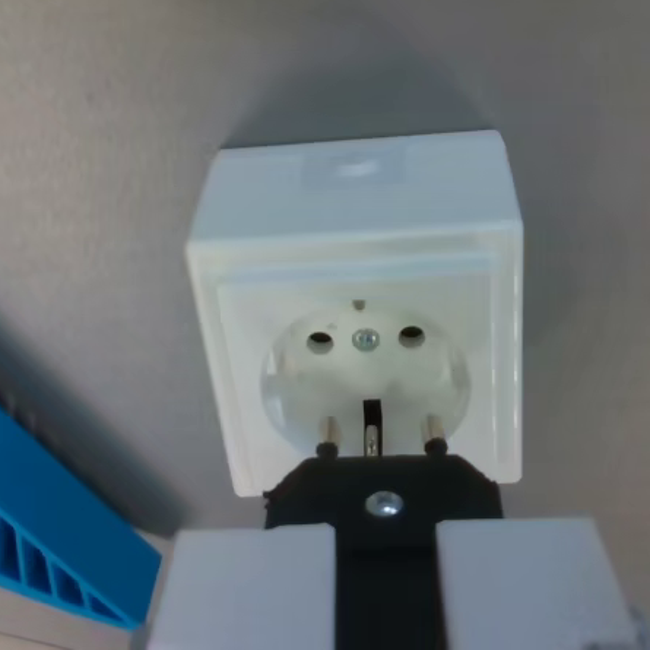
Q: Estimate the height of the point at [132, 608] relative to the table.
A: Roughly 1.1 inches.
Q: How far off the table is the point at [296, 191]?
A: Roughly 1.0 inches.
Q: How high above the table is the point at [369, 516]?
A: Roughly 4.1 inches.
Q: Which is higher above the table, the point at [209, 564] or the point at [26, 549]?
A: The point at [209, 564].
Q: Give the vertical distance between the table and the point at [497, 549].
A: Roughly 4.5 inches.
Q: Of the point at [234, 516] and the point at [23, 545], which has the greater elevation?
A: The point at [23, 545].
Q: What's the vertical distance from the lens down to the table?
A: Roughly 7.4 inches.
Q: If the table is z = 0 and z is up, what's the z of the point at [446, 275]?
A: Roughly 1.9 inches.
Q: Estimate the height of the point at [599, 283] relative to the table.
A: Roughly 0.0 inches.
